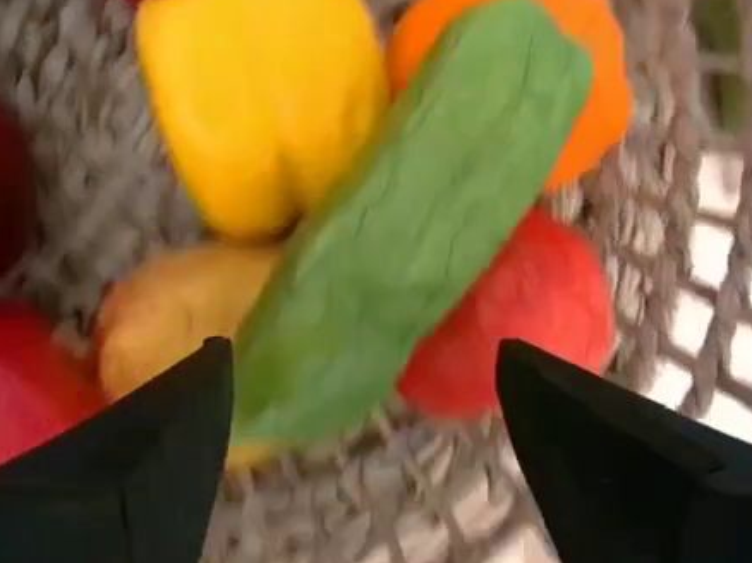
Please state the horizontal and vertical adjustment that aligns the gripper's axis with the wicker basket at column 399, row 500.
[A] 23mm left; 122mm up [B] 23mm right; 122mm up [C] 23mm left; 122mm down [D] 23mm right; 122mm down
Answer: D
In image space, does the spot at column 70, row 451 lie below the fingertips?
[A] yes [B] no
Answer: A
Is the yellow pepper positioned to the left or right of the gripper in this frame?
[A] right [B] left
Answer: B
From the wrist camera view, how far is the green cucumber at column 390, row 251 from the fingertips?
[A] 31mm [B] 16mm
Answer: A
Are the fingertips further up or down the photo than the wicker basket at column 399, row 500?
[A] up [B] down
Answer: A
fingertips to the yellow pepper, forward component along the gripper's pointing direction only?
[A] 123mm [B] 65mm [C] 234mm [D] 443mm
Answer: B
